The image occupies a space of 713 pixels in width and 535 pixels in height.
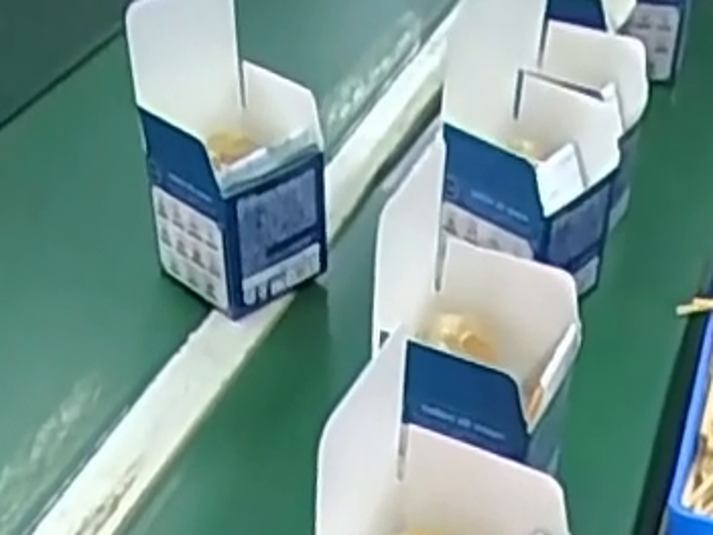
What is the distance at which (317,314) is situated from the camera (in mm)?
798

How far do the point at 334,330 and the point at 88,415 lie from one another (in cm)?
18.5

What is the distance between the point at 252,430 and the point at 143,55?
0.227 meters

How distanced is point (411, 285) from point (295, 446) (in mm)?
124

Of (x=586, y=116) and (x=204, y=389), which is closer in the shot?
(x=204, y=389)

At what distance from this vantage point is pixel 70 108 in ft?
3.309

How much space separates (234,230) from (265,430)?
0.391 ft

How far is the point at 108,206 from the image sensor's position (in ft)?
3.301

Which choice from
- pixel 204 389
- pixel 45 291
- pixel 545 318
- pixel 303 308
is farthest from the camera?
pixel 45 291

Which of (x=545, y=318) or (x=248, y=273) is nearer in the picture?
(x=545, y=318)

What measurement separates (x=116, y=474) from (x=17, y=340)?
1.222 ft

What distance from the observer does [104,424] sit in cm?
68.9

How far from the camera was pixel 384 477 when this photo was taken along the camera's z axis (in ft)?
1.732

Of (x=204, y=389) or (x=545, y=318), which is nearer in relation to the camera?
(x=545, y=318)

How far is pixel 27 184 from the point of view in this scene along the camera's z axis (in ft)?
3.279

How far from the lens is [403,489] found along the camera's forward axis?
0.526 metres

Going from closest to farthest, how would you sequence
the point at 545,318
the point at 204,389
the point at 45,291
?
the point at 545,318, the point at 204,389, the point at 45,291

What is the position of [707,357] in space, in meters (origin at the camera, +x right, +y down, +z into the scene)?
(0.199, 0.051, 0.706)

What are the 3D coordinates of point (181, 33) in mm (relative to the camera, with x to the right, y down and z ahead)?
(-104, -138, 724)

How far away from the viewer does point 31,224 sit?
3.275 ft

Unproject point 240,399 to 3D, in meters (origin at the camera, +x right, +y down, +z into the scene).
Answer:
(-0.068, 0.077, 0.710)

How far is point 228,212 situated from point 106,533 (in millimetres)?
203

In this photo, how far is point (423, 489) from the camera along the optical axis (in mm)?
524
